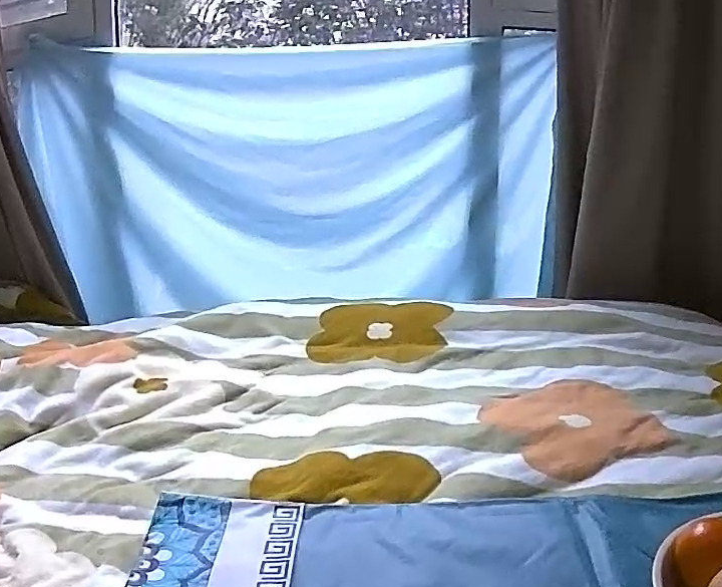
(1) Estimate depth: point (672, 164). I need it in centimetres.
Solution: about 161.4 cm
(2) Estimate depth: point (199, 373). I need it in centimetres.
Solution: about 131.1 cm
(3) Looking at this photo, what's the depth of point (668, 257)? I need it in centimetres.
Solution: about 168.1 cm
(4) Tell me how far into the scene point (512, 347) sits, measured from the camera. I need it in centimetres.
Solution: about 134.3 cm
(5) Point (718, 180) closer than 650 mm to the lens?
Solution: no
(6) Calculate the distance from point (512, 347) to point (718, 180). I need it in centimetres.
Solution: about 71.9 cm
